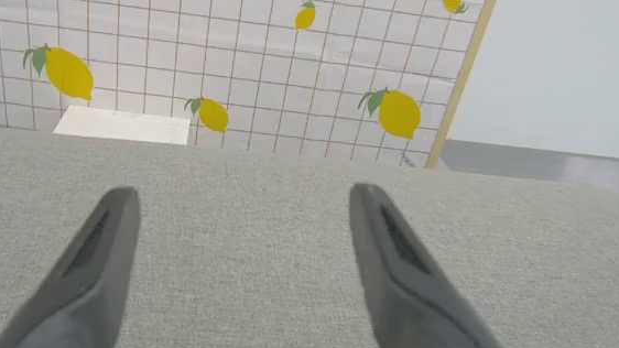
Q: Is the surface at (140, 55) more distant from the camera than 64 cm? Write 1 for yes and 0 for no.
A: 1
Q: If I'm looking through this camera, how far away is the surface at (62, 295)? (in centimeters)
A: around 7.4 cm
Q: the surface at (279, 301) vs the surface at (316, 117), which is further away
A: the surface at (316, 117)
Q: I'd like the distance from the camera to the surface at (388, 318). (in centimeters)
A: around 8.7 cm
Q: Check whether the surface at (509, 19) lies at a greater depth than the surface at (348, 282). Write 1 for yes and 0 for no.
A: 1
Q: How far do you reckon the surface at (62, 295) is from the surface at (279, 301)? (in centimeters)
A: around 22.7 cm
Q: If you stretched a string from the surface at (140, 55) straight to the surface at (348, 282), how long would it be? (in centimeters)
A: around 68.3 cm
Q: how far apart the surface at (509, 19) and the surface at (388, 318)
(in centimeters)
A: around 115.2 cm
